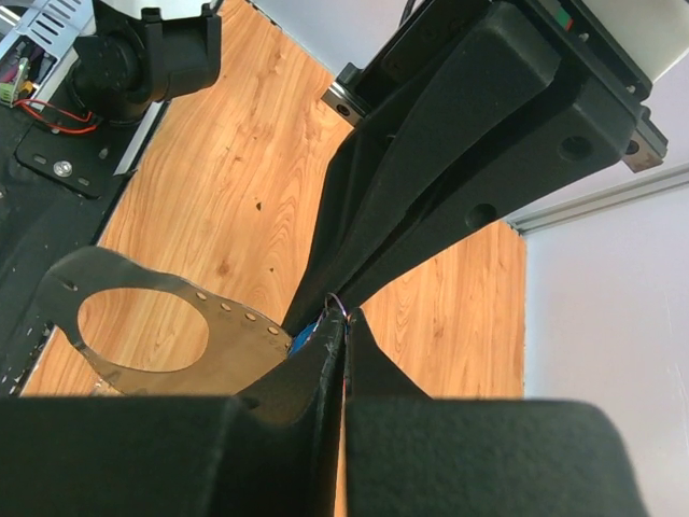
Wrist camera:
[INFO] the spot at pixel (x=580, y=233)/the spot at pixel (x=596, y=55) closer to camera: the spot at pixel (x=596, y=55)
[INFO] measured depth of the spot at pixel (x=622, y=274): 787 millimeters
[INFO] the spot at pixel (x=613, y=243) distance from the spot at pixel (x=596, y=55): 832 millimeters
